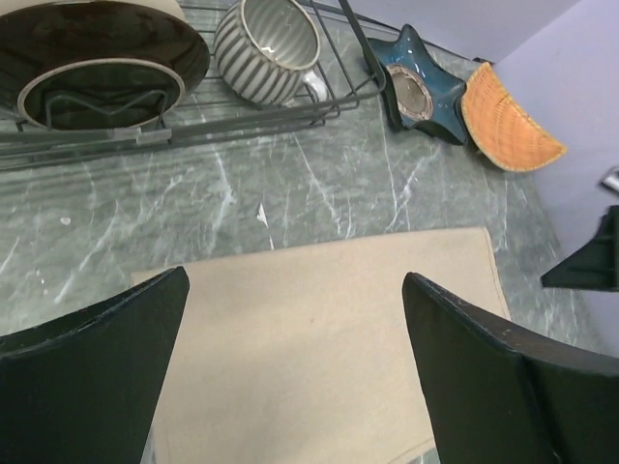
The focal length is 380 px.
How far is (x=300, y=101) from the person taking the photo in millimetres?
468

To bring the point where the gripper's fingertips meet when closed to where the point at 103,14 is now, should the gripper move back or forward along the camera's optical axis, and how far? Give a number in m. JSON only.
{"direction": "forward", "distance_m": 0.070}

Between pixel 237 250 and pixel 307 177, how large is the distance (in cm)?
13.1

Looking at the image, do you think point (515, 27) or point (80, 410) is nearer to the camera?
point (80, 410)

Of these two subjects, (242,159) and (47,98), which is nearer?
(47,98)

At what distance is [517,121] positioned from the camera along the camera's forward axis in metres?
0.72

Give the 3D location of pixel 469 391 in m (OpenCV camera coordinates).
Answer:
(0.037, 0.037, 0.087)

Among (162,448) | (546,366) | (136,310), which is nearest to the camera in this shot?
(546,366)

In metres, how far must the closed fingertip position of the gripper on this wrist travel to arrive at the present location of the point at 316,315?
0.26

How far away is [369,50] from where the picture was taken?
0.51 m

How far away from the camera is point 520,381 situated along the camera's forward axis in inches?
2.60

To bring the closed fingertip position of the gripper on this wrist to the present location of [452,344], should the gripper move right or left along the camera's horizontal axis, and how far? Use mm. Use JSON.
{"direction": "right", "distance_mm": 44}

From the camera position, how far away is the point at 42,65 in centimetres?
22.3

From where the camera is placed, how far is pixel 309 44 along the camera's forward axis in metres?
0.39

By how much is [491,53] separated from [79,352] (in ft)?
3.02

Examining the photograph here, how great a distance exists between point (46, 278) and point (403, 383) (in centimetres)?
36.1

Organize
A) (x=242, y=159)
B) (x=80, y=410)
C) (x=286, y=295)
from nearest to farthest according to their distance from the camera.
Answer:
(x=80, y=410)
(x=286, y=295)
(x=242, y=159)

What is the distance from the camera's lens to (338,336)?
0.40 m

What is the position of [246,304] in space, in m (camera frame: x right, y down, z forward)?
(-0.059, 0.067, 0.361)

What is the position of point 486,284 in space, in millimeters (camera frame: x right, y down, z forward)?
(261, 74, 553)

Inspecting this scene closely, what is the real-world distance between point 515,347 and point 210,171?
1.158 feet

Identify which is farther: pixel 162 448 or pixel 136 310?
pixel 162 448

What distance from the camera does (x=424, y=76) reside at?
61.5 cm

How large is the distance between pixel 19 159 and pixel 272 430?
0.31m

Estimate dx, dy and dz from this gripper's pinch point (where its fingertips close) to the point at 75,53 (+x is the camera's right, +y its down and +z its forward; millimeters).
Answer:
(-133, -126, 75)

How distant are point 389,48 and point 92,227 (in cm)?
48.6

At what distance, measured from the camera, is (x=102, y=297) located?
0.30 m
